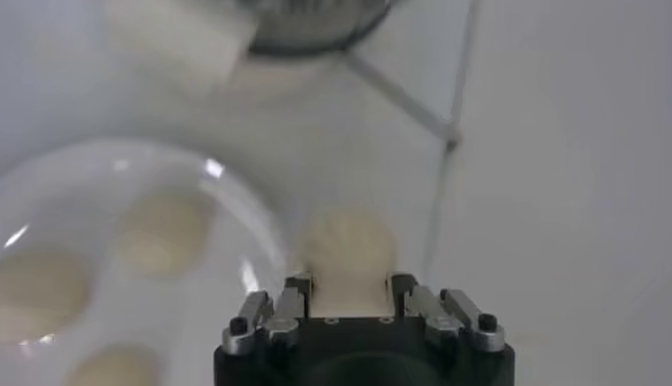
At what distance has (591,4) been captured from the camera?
694mm

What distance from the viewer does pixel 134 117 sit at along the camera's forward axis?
0.384m

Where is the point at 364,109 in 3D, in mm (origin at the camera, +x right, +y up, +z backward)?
(37, 108, -495)

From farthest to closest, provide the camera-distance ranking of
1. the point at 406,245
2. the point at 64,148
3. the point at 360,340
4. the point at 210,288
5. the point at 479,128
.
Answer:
the point at 479,128, the point at 406,245, the point at 210,288, the point at 64,148, the point at 360,340

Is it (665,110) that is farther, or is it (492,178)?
(665,110)

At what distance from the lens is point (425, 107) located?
53.5cm

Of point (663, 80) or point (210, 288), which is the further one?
point (663, 80)

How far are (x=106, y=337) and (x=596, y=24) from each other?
2.949ft

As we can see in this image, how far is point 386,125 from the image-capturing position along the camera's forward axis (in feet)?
1.665

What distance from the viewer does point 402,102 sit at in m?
0.520

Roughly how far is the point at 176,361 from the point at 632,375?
0.777 meters

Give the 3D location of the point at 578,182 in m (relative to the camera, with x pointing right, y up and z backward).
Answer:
(0.418, 0.019, -0.652)

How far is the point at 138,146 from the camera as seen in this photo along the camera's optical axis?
14.13 inches

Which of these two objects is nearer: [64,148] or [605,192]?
[64,148]

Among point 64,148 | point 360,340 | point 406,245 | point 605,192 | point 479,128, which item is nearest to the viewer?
point 360,340

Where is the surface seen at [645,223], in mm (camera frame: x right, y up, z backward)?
(592, -58, -723)

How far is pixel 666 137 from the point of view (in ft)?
2.522

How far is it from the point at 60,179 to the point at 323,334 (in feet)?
1.041

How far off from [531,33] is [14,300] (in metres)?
0.758

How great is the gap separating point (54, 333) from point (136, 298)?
0.228 feet

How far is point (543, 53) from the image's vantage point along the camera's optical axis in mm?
635

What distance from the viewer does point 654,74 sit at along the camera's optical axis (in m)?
0.761

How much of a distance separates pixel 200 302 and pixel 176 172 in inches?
5.43
